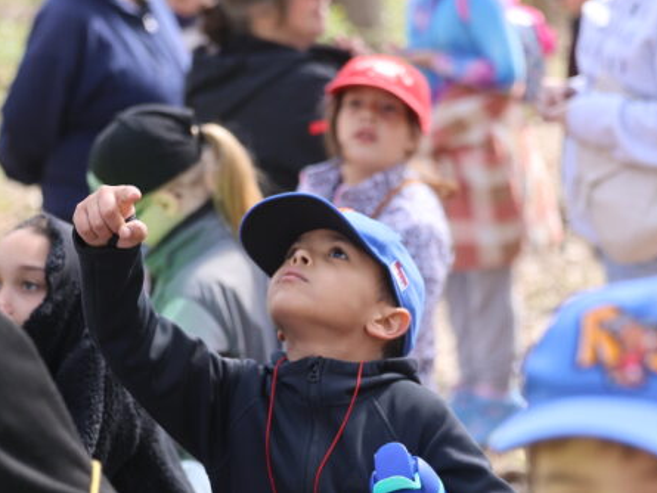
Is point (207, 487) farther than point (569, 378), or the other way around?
point (207, 487)

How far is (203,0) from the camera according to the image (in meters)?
15.8

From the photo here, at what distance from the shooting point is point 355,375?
663cm

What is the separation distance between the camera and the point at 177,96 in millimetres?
12796

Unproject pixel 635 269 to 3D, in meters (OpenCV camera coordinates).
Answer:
(1.12, 0.08, 11.38)

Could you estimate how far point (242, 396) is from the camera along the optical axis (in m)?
6.74

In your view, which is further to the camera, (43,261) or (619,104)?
(619,104)

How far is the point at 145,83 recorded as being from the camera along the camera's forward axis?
1238 centimetres

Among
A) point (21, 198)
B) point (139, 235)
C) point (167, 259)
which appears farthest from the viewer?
point (21, 198)

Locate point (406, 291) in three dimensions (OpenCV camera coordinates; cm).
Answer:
(18, 10, 700)

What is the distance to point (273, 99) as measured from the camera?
1204cm

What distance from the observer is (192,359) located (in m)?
6.63

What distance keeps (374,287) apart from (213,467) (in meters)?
0.55

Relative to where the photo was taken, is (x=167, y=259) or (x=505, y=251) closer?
(x=167, y=259)

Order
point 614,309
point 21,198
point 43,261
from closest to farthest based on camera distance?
point 614,309
point 43,261
point 21,198

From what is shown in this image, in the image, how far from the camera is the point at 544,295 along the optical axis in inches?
699

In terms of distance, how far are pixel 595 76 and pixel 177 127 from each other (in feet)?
6.53

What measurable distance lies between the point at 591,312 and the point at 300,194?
3.03 meters

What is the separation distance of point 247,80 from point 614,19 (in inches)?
67.3

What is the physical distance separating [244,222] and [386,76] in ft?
11.6

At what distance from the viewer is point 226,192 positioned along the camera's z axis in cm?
996

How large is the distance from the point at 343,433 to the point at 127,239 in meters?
0.69

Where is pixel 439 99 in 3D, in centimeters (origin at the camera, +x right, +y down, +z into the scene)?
(48, -64, 1368)
